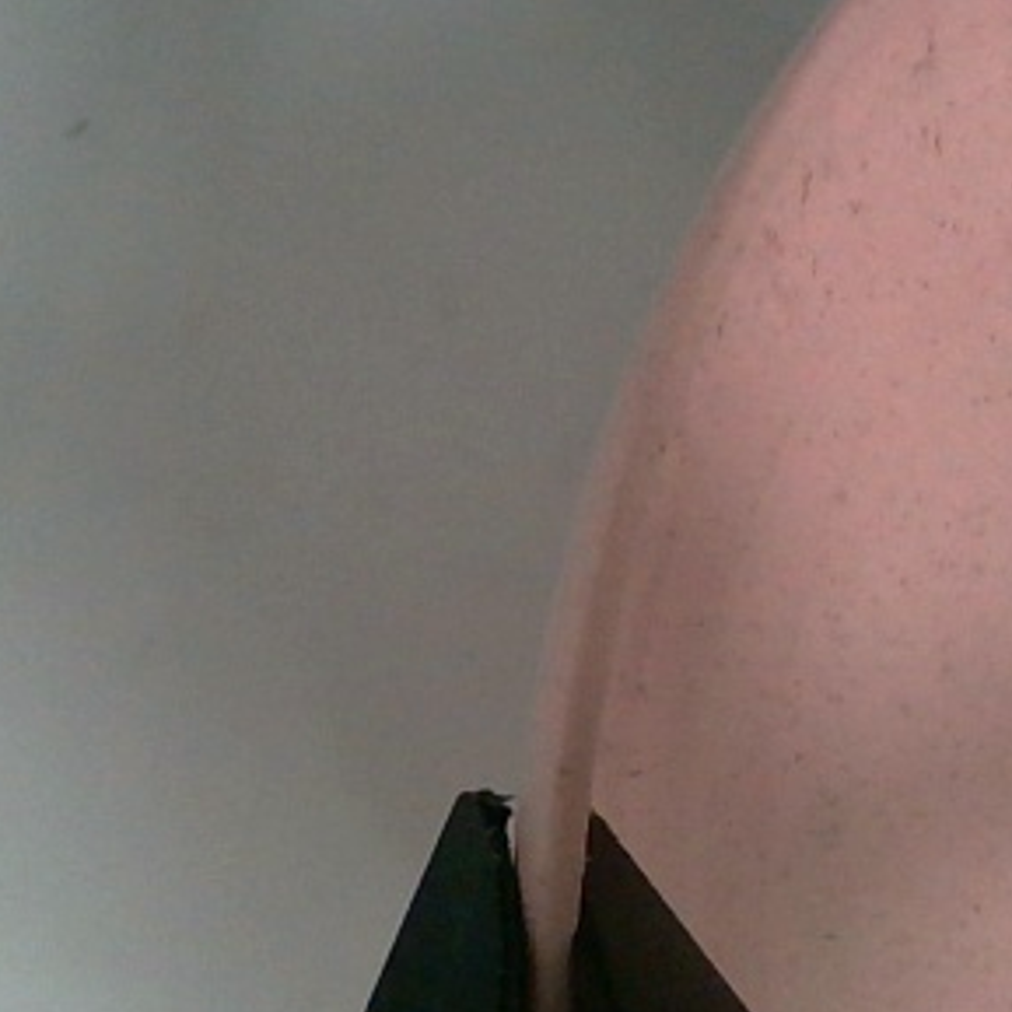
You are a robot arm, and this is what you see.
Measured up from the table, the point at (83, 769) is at 0 mm.
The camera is 222 mm above the table.
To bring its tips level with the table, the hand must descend 122 mm.
